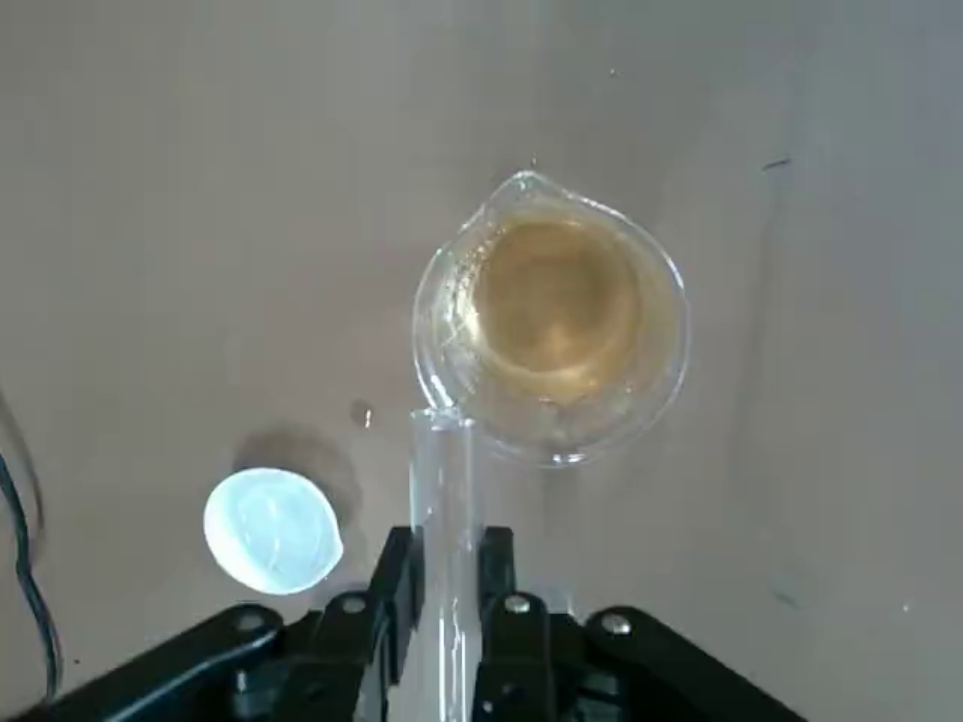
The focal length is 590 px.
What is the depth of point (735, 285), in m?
0.25
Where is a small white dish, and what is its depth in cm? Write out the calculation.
Location: (273, 534)
Endpoints: (251, 469), (293, 593)
Size in pixels = sqrt((293 - 251)^2 + (593 - 469)^2) = 131 px
Actual size: about 6.5 cm
Distance from the camera = focal length * actual size / size in pixels = 590 * 6.5 / 131 = 29.3 cm
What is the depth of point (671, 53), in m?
0.23
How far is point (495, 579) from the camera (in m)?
0.12
